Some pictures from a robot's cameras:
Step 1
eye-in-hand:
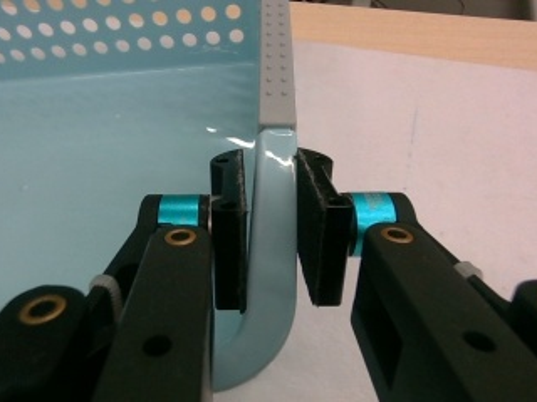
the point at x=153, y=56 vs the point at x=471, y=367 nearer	the point at x=471, y=367
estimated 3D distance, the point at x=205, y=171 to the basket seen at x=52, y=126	11.1 centimetres
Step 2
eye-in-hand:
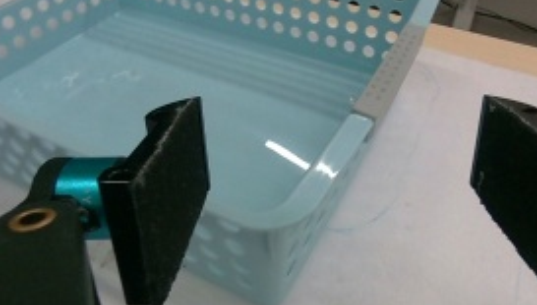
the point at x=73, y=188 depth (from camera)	8.4 centimetres
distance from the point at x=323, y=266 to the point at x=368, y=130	8.3 centimetres
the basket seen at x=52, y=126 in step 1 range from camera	22.1 centimetres
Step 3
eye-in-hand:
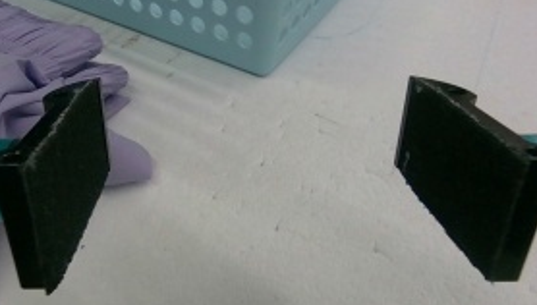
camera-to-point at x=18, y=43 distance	18.9 centimetres
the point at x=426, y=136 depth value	10.2 centimetres
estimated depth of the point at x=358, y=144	20.2 centimetres
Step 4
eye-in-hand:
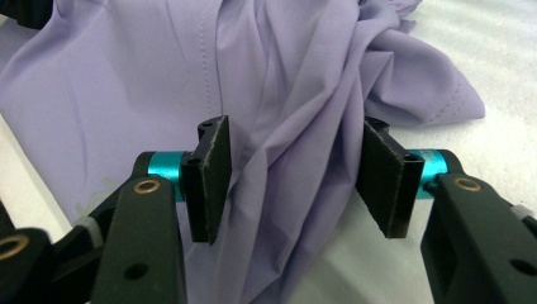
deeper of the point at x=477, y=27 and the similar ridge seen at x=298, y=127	the point at x=477, y=27
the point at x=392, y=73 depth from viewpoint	9.0 centimetres
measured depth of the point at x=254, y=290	8.4 centimetres
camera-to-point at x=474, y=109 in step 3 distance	9.2 centimetres
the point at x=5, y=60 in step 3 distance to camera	15.1 centimetres
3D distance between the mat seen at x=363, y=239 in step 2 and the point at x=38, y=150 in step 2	15.9 centimetres
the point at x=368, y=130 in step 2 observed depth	16.3 centimetres
